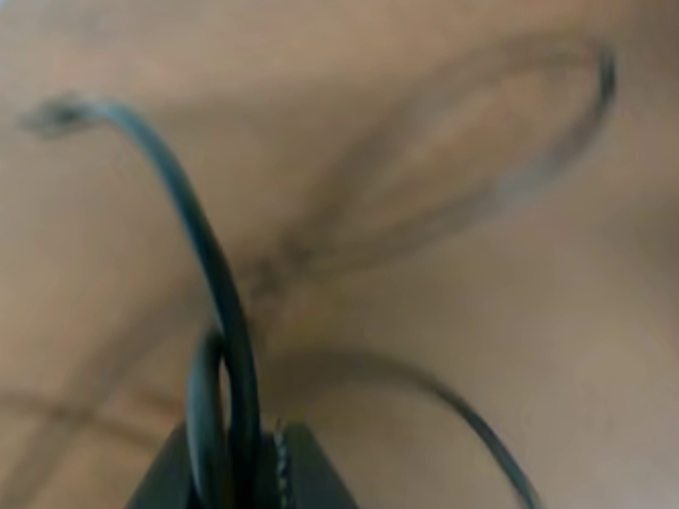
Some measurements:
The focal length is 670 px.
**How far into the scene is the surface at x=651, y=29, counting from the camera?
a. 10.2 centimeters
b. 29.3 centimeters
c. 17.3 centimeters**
b

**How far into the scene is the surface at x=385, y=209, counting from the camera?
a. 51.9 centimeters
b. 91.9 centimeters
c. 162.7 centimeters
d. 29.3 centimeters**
d

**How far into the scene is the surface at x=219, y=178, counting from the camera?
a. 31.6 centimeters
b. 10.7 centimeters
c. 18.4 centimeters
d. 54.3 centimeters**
a

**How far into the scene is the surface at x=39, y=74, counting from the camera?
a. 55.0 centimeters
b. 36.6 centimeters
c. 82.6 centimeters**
b

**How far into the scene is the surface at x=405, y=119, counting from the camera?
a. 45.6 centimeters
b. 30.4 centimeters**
b

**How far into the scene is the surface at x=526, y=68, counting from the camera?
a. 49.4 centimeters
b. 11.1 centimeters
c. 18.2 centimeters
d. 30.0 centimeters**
d

